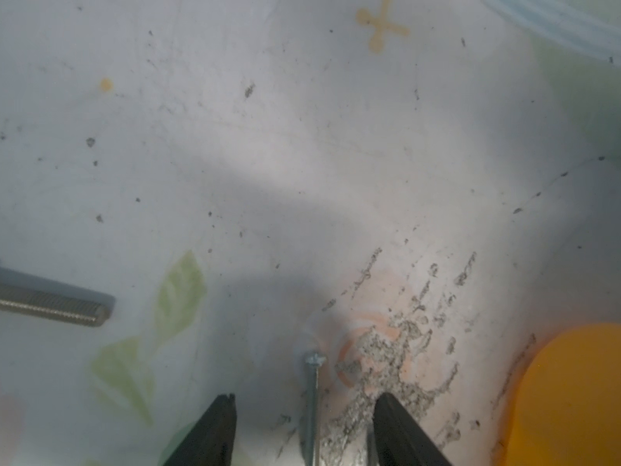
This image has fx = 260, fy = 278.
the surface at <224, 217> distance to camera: 0.100m
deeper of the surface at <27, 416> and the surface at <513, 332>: the surface at <513, 332>
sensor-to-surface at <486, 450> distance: 0.112m
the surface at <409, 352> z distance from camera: 0.109m
